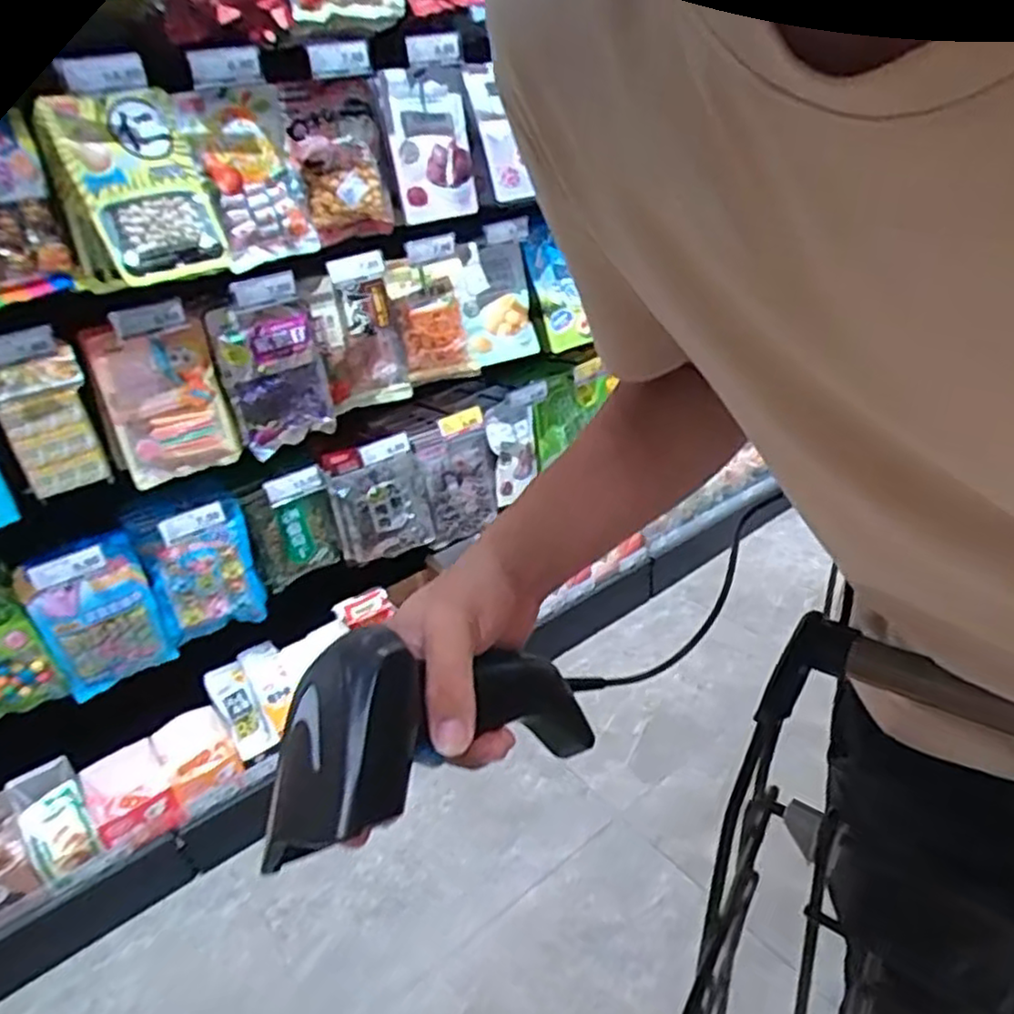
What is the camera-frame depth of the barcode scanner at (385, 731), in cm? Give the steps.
Opposite edges: (260, 868), (595, 737)
Actual size parallel to the image plane ≈ 16.8 cm
Apparent size = √((595 − 260)² + (868 − 737)²) = 360 px
Focal length ≈ 720 px
Distance from the camera = focal length × actual size ÷ apparent size = 720 × 16.8 ÷ 360 = 33.6 cm
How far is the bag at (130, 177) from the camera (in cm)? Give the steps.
Opposite edges: (100, 93), (164, 281)
Actual size parallel to the image plane ≈ 27.8 cm
Apparent size = √((164 − 100)² + (281 − 93)²) = 199 px
Distance from the camera = focal length × actual size ÷ apparent size = 720 × 27.8 ÷ 199 = 100.6 cm
